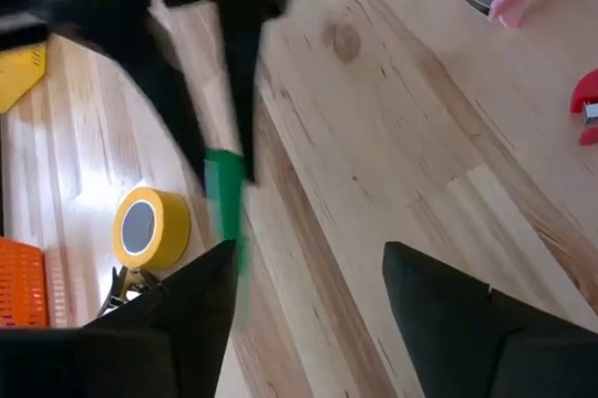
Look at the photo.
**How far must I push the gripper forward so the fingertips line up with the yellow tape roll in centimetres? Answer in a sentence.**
It's 14.3 cm.

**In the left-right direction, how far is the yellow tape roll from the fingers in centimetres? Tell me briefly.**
About 10.3 cm to the left, I think.

